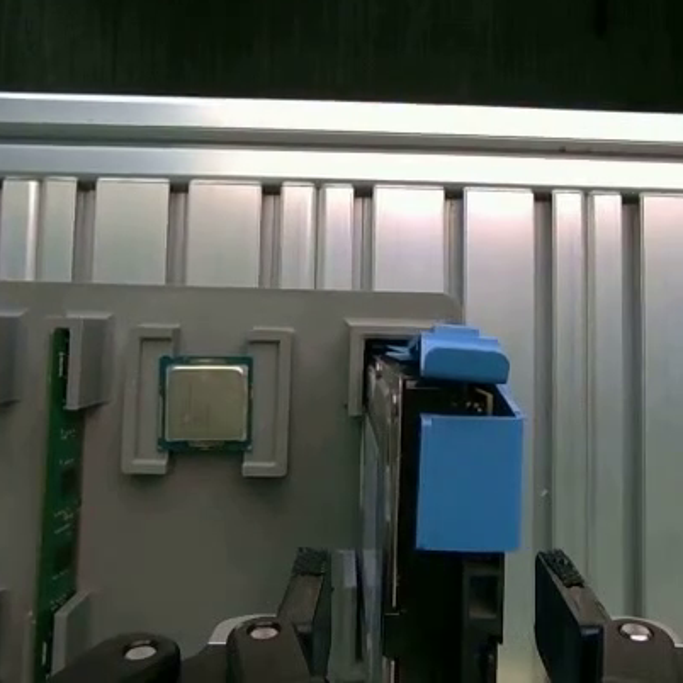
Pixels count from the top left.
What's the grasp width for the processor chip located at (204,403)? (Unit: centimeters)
3.5 cm.
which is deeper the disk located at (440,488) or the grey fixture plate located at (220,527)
The grey fixture plate.
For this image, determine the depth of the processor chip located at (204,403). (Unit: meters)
0.260 m.
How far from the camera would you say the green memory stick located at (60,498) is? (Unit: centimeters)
25.0 cm.
